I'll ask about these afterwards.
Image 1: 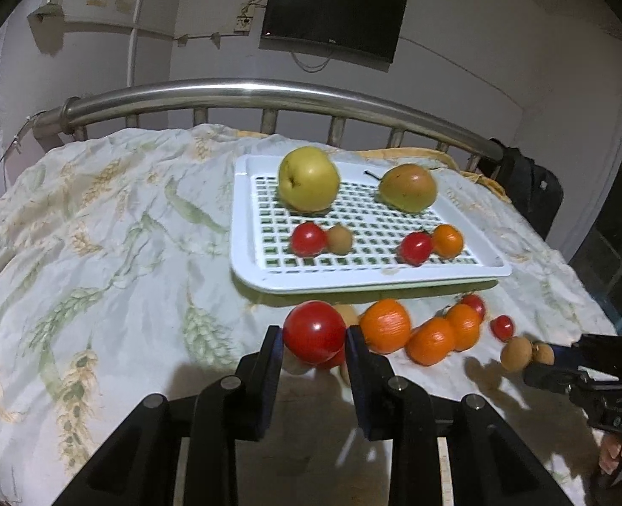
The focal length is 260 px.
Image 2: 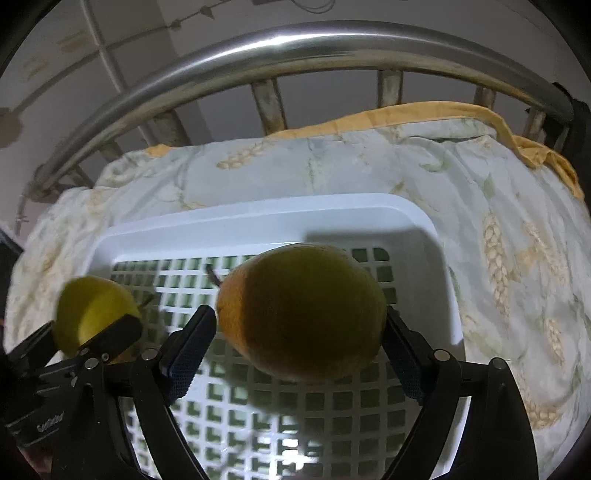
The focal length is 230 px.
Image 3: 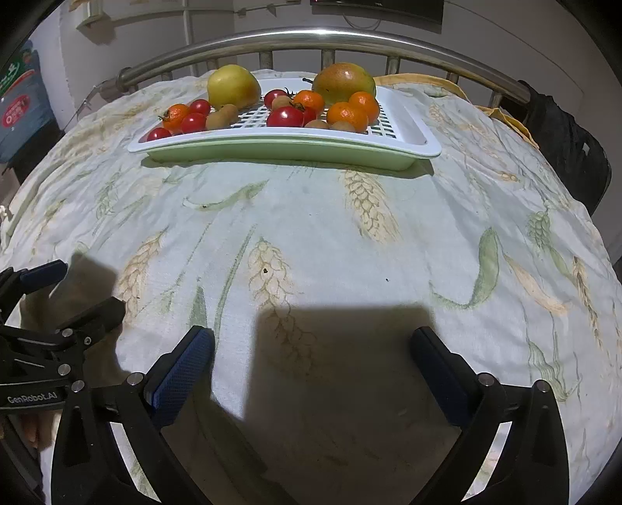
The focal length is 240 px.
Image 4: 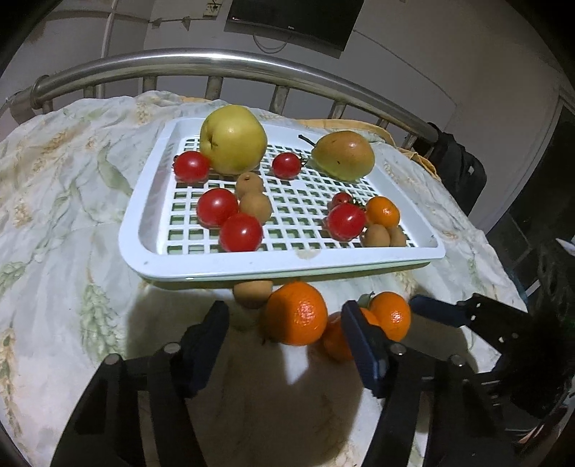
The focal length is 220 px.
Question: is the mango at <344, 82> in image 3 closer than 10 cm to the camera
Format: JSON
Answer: {"answer": false}

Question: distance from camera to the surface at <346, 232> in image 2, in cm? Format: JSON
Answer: {"answer_cm": 15.5}

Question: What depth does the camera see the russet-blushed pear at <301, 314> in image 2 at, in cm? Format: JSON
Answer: {"answer_cm": 7.3}

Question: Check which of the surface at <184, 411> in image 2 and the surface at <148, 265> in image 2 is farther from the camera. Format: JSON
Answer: {"answer": "surface at <148, 265> in image 2"}

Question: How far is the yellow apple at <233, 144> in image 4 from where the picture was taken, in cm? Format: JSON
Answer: {"answer_cm": 17.3}

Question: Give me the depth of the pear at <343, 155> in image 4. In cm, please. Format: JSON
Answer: {"answer_cm": 24.5}

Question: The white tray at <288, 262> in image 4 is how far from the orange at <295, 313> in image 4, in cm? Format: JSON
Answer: {"answer_cm": 3.0}

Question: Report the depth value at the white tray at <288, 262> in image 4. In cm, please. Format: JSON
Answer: {"answer_cm": 12.9}

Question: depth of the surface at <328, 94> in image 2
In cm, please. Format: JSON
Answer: {"answer_cm": 21.3}

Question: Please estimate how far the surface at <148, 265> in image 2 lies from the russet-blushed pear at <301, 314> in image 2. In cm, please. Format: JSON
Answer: {"answer_cm": 17.0}

